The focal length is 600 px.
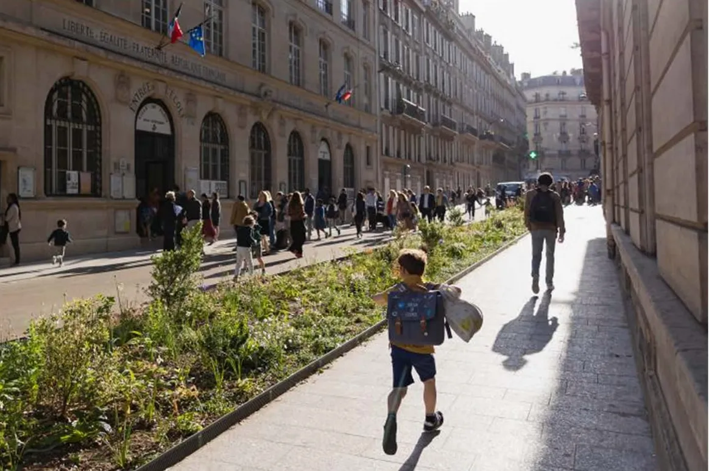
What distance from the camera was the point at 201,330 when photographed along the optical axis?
5754 mm

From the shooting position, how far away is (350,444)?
13.1 feet

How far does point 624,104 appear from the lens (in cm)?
799

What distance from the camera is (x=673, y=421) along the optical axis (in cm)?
275

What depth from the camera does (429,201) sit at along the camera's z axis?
2275cm

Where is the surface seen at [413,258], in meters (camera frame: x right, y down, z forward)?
(0.39, 0.15, 3.99)

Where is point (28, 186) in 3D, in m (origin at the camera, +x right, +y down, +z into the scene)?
(-8.12, -1.22, 15.02)

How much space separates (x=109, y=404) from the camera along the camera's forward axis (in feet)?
14.1

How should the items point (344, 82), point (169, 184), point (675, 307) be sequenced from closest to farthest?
point (675, 307), point (169, 184), point (344, 82)

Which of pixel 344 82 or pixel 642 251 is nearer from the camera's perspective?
pixel 642 251

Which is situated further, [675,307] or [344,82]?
[344,82]

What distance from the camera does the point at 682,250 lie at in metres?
3.07

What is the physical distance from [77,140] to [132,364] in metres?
13.4

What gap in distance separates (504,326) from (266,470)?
444 centimetres

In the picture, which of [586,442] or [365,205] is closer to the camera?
[586,442]

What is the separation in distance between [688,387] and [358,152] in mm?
32890

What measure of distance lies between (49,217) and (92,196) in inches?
66.5

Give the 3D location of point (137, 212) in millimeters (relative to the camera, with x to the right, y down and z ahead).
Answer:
(-6565, -693, 18281)

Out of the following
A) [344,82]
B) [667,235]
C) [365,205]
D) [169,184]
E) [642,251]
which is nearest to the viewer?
[667,235]

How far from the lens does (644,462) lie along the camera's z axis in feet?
11.8

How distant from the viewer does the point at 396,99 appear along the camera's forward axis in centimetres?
4234

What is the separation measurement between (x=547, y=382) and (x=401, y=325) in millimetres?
1995

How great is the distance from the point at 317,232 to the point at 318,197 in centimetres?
516
